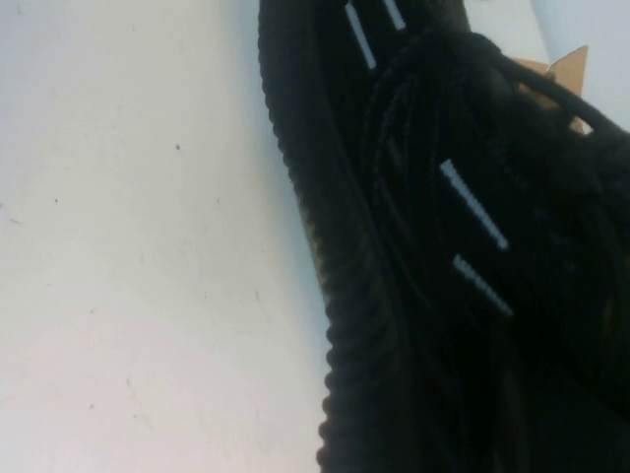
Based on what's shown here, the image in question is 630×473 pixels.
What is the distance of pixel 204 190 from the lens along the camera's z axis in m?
0.428

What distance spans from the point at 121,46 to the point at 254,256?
0.177 metres

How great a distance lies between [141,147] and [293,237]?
0.433ft

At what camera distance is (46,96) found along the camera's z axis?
38.1cm

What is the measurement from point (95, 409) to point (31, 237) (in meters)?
0.106

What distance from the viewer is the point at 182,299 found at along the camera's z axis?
15.44 inches

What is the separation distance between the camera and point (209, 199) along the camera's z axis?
0.428m

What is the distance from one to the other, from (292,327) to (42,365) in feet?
0.562

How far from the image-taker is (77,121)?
388 millimetres

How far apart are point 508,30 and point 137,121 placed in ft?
1.832

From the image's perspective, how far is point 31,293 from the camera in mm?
339

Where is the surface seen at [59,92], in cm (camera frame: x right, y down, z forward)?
(-16.0, -9.8, 38.7)

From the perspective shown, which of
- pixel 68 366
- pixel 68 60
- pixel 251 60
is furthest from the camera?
pixel 251 60

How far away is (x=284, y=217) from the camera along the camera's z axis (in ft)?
1.521

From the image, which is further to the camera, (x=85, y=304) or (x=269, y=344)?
(x=269, y=344)

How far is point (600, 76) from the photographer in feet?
2.445

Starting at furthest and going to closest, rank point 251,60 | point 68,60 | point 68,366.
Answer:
point 251,60 > point 68,60 > point 68,366

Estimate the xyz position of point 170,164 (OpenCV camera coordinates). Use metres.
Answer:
(-0.096, -0.056, 0.419)

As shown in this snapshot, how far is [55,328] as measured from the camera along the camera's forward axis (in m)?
0.341

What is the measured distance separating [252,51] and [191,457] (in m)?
0.322

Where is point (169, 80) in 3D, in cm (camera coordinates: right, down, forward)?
(-10.1, -12.0, 44.0)

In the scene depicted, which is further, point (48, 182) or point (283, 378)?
point (283, 378)

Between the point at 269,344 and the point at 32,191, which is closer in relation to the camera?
the point at 32,191
